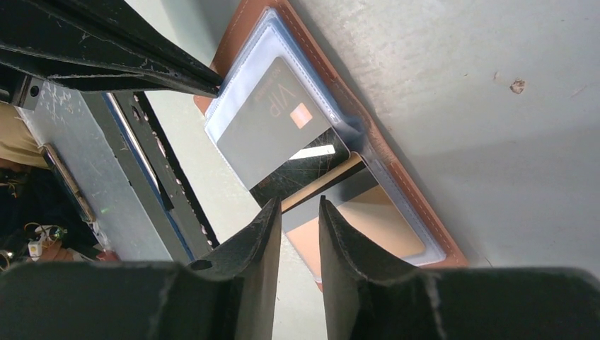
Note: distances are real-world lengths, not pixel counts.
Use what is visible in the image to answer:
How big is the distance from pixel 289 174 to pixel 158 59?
0.278 feet

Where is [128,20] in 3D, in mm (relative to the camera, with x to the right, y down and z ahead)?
(-75, -64, 130)

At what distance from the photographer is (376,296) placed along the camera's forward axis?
44 millimetres

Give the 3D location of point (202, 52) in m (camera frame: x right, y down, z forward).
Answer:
(-0.061, -0.071, 0.183)

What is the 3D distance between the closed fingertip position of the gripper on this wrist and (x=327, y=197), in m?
0.016

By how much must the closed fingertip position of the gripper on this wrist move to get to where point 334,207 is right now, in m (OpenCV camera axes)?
(0.015, -0.001, -0.021)

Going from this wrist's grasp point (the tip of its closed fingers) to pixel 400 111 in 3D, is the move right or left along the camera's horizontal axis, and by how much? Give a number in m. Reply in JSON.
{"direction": "right", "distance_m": 0.041}

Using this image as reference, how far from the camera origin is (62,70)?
14.5 centimetres

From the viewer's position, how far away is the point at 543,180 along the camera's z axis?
0.336 feet

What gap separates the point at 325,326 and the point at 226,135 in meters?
0.163

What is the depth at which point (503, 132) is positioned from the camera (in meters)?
0.104

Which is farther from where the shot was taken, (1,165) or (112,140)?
(1,165)

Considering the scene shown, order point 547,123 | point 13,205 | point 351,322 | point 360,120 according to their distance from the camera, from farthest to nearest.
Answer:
point 13,205 → point 360,120 → point 547,123 → point 351,322

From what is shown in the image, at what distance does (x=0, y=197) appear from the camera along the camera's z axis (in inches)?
31.49

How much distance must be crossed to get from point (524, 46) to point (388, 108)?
1.90 inches

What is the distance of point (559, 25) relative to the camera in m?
0.084

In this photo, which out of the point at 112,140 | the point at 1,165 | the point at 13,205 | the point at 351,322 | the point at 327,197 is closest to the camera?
the point at 351,322

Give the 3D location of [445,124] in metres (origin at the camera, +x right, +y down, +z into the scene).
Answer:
(0.054, -0.017, 0.114)

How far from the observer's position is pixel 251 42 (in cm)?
14.3

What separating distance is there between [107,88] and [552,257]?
222mm

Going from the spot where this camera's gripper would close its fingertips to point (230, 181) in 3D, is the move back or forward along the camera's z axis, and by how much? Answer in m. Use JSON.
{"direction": "forward", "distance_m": 0.079}

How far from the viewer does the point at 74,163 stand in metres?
0.493

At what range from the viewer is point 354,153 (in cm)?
13.4

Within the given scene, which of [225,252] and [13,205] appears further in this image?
[13,205]

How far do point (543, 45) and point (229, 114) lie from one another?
0.457 ft

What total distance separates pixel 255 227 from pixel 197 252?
254mm

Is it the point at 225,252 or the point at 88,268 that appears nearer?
the point at 88,268
